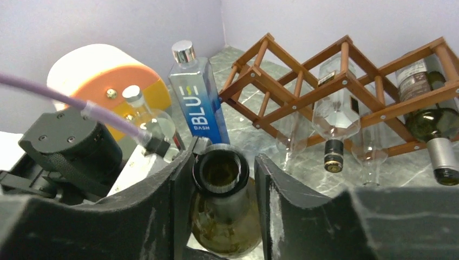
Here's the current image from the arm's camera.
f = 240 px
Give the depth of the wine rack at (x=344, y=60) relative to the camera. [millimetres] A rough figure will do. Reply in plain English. It's roughly 410 mm from the lens.
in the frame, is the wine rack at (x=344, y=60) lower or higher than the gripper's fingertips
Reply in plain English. The wine rack at (x=344, y=60) is higher in the frame.
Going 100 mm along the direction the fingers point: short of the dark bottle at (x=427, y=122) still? yes
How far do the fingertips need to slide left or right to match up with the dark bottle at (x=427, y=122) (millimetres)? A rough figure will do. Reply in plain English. Should be 325 mm to the right.
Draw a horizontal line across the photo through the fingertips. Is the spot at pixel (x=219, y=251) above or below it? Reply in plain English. The spot at pixel (x=219, y=251) appears below the fingertips in the photo.
